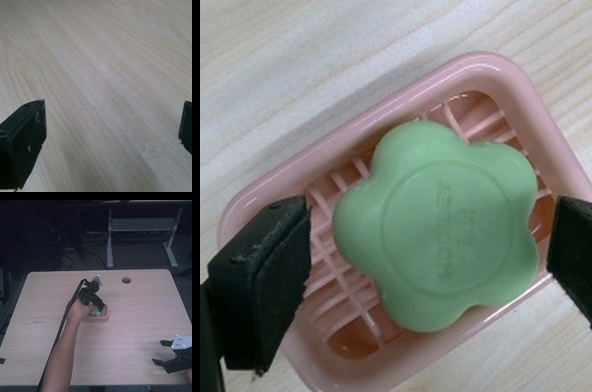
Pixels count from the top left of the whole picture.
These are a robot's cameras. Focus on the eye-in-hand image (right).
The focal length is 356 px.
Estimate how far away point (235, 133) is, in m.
0.146
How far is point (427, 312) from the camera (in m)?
0.104
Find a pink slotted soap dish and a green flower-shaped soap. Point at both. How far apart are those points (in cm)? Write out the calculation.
Pink slotted soap dish: at (259, 196), depth ≈ 12.1 cm
Green flower-shaped soap: at (440, 221), depth ≈ 10.2 cm
Offset across the image ≈ 6.0 cm
Depth offset = 12.1 - 10.2 = 1.9 cm
Straight-line distance = sqrt(offset across the image^2 + depth offset^2) = sqrt(6.0^2 + 1.9^2) = 6.3 cm
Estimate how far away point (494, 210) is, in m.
0.104
